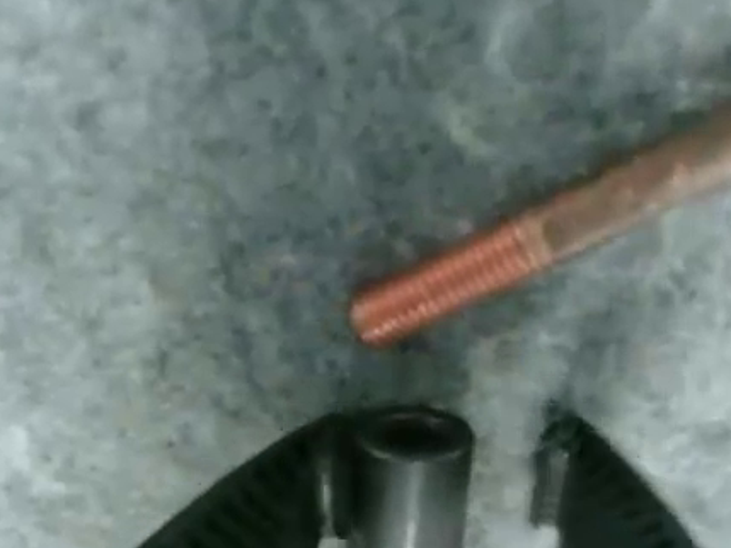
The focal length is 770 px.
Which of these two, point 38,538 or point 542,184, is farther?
point 38,538

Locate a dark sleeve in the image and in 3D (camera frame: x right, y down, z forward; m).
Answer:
[401, 533], at (0.005, 0.035, 0.104)

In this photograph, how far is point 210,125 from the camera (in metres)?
0.104

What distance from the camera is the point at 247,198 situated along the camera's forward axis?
10.7 cm

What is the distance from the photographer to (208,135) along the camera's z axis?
105mm

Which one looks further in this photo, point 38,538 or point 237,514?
point 38,538

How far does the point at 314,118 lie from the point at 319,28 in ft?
0.037

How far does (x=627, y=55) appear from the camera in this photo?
3.92 inches

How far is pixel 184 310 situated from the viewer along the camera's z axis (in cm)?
11.3

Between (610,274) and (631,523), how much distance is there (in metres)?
0.034

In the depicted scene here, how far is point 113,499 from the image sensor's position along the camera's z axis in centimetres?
12.3

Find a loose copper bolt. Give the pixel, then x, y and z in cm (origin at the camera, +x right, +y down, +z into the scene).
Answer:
(612, 194), at (3.3, -1.1, 10.2)

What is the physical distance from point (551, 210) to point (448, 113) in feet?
0.063

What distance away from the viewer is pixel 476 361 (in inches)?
4.46

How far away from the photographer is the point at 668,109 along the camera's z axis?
0.101 meters

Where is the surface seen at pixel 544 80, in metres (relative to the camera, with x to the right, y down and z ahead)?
(0.024, -0.026, 0.101)

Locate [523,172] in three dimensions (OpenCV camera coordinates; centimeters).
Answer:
(2.2, -1.4, 10.5)
